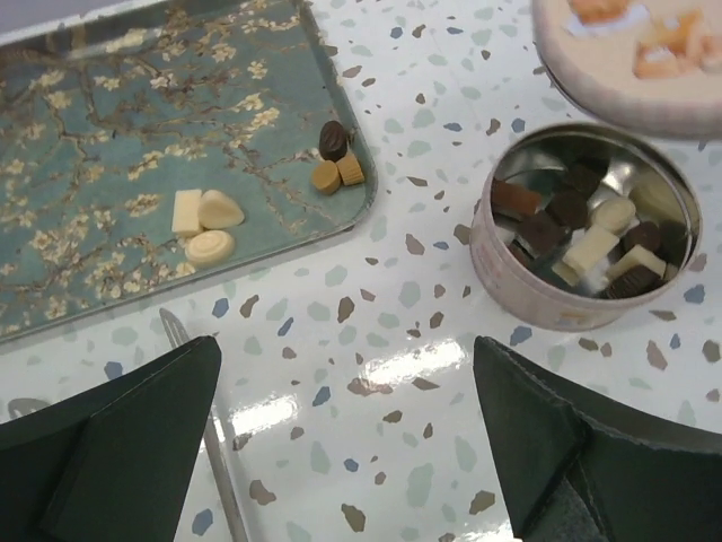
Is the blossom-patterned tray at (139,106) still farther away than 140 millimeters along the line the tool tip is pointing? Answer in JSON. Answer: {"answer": true}
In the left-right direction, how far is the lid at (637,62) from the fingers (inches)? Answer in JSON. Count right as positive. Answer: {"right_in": 3.9}
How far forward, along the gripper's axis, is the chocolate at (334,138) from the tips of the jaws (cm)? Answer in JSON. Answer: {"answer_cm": 24.5}
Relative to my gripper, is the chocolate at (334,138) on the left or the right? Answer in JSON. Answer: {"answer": "left"}
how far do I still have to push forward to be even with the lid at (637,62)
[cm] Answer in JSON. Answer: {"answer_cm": 6.8}
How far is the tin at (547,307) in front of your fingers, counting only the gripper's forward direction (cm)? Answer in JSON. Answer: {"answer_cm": 9.1}
